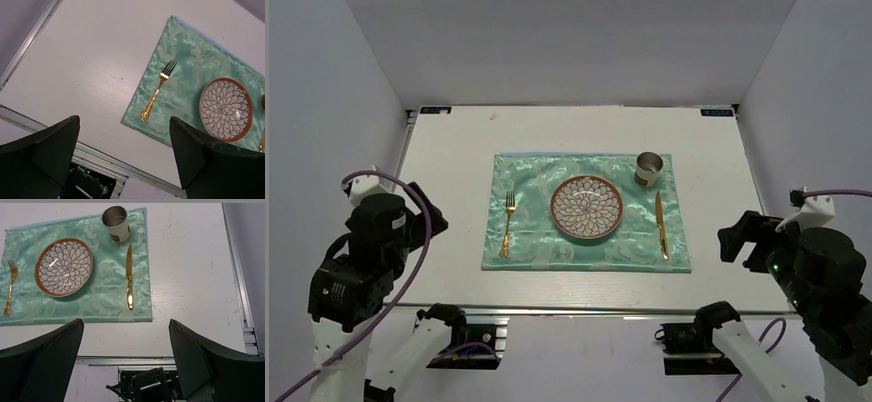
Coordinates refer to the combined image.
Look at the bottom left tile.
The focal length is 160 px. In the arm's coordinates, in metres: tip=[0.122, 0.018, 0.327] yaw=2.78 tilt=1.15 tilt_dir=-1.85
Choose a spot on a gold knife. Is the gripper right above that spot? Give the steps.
Gold knife: pixel (129, 277)
Going straight down, the gripper lands at: (152, 339)
Gap right in the picture ≈ -0.063 m
Gap up in the picture ≈ 0.186 m
Picture right, in the arm's axes = (cos(yaw), sin(yaw)) = (cos(2.78), sin(2.78)) = (-0.935, 0.354)
Picture up, in the arm's axes = (-sin(yaw), cos(yaw)) = (-0.354, -0.935)
Move = gap right · picture right + gap up · picture up = -0.063 · (-0.935, 0.354) + 0.186 · (-0.354, -0.935) = (-0.007, -0.196) m
Target = tip + move = (0.122, 0.018) + (-0.007, -0.196) = (0.115, -0.178) m
Length of the move = √((-0.007)² + (-0.196)²) = 0.196 m
Lined up (within 0.02 m)? 0.196 ≥ 0.02, so no
